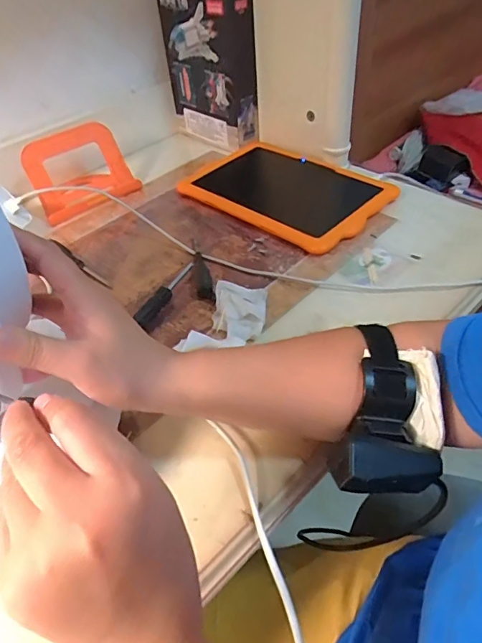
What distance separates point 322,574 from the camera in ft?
1.45

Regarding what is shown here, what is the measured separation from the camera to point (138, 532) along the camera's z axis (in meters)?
0.19

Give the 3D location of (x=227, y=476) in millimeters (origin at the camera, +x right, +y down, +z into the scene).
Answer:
(-10, 119, 361)

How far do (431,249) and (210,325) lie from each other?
0.908 ft

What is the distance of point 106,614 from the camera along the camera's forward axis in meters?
0.19

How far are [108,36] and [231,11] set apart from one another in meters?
0.20

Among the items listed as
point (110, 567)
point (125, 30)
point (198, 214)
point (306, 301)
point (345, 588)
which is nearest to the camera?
point (110, 567)

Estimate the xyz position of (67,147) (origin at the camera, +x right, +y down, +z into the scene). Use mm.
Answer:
(-241, -241, 649)

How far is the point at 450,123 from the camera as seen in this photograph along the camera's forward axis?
1.30 meters

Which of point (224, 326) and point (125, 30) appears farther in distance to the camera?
point (125, 30)

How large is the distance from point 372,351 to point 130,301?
0.29 meters

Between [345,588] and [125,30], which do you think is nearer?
[345,588]

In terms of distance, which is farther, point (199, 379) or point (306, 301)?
point (306, 301)

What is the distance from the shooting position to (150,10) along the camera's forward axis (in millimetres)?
714

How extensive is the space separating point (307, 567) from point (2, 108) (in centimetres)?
69.1

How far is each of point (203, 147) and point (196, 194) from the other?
0.19 metres

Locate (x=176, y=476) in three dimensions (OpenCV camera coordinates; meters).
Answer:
(-0.050, 0.121, 0.367)

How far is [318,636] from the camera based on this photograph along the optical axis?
40.5 centimetres

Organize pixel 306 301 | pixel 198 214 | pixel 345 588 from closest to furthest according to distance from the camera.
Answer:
pixel 345 588, pixel 306 301, pixel 198 214

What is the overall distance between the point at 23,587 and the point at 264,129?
72.5 cm

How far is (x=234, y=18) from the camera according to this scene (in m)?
0.64

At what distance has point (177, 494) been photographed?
0.36 m

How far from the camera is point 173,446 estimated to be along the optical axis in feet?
1.27
